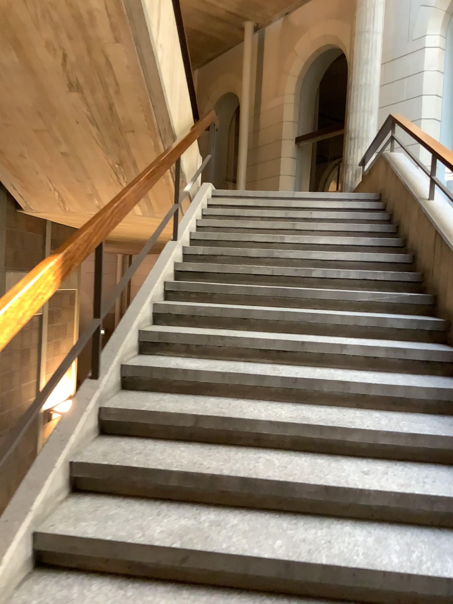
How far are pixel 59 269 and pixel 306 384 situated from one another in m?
1.44

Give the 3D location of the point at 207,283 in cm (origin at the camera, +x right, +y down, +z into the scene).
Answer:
(-14, -9, 387)

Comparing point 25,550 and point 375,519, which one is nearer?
point 25,550

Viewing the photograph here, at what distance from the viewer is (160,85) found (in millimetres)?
4301

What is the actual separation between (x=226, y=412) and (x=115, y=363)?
0.69 m

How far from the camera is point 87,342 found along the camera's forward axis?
2520 mm

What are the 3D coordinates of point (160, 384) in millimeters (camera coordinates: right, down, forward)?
(-361, 494, 2775)

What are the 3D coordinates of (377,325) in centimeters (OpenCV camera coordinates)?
(97, 19, 321)

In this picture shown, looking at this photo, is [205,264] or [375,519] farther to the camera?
[205,264]

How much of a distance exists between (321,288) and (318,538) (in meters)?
2.10

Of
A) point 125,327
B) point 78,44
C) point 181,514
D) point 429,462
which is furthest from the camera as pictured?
point 78,44

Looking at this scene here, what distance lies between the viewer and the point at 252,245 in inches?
176

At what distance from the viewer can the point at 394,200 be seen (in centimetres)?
483

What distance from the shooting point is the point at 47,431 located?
2129 millimetres

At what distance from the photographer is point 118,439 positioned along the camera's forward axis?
241 cm

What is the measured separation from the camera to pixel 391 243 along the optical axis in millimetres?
4441

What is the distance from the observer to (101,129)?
4.77m

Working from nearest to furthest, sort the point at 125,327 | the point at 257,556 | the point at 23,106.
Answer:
the point at 257,556, the point at 125,327, the point at 23,106

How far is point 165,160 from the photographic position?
3406 millimetres

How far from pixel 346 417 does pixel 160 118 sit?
129 inches

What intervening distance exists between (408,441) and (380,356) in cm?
71

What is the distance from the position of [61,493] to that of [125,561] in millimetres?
439

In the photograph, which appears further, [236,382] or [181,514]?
[236,382]
